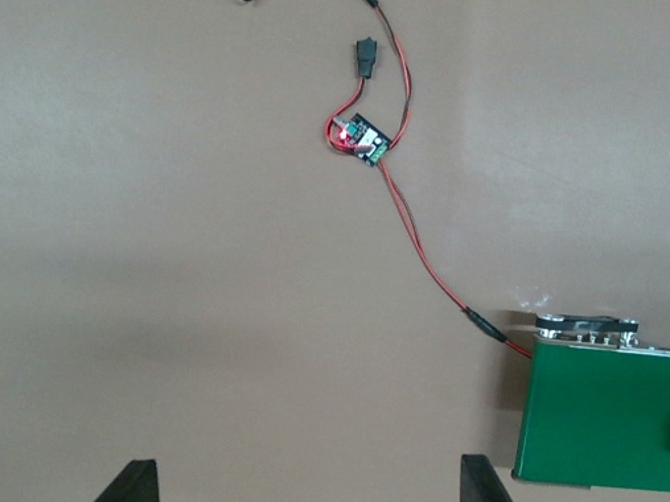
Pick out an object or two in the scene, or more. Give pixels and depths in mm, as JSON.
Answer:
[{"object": "small circuit board", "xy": [364, 138], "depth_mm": 545}]

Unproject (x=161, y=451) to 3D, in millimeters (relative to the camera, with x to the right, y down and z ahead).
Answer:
(-202, 234, 590)

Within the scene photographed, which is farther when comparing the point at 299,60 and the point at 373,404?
the point at 373,404

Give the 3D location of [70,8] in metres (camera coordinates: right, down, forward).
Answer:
(-0.273, -0.250, 0.543)

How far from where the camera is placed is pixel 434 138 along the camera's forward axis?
1.828ft

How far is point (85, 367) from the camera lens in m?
0.58

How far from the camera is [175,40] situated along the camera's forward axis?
0.55 metres

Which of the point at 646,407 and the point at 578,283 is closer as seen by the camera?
the point at 646,407

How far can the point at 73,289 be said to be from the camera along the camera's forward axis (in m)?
0.57

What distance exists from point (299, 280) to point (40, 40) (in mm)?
368

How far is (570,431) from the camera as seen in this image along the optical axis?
0.52 m

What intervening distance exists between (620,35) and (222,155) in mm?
444

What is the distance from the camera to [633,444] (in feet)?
1.70

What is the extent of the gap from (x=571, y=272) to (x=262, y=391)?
1.237 ft

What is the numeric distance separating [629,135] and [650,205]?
0.08m

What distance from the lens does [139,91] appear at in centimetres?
55.1

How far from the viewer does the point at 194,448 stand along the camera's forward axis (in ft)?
1.93
